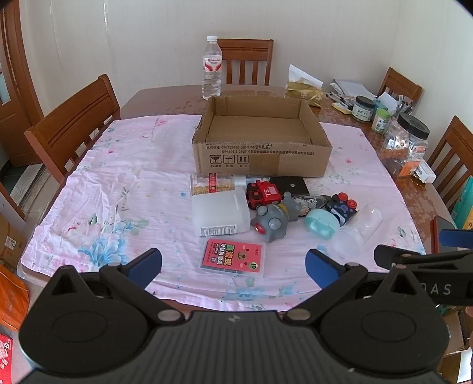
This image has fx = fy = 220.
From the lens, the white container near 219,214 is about 31.1 cm away.
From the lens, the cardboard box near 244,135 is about 50.1 cm away.
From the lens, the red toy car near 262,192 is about 35.7 cm away.
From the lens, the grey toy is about 30.8 cm away.
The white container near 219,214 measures 8.1 cm across.
